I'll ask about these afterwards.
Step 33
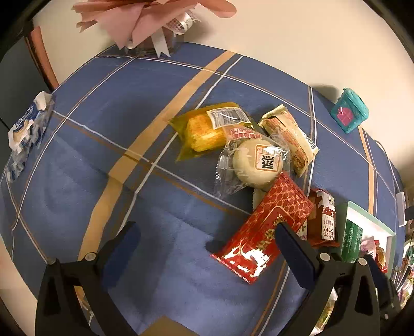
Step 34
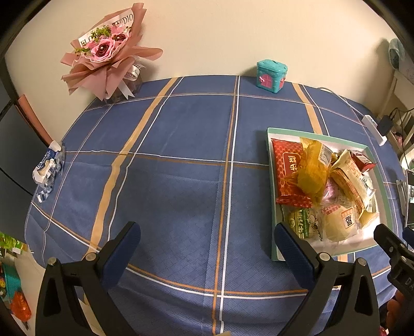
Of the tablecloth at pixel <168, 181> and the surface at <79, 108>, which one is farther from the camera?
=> Looks like the surface at <79, 108>.
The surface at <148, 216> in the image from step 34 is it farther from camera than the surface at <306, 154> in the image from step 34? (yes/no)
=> Yes.
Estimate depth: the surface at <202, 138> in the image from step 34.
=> Approximately 31.6 centimeters.
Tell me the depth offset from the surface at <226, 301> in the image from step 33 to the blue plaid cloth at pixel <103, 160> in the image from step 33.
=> Looks like 4.6 centimeters.
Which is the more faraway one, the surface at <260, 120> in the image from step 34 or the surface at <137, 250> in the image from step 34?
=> I think the surface at <260, 120> in the image from step 34.
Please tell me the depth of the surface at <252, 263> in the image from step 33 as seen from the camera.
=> Roughly 13.6 centimeters from the viewpoint.
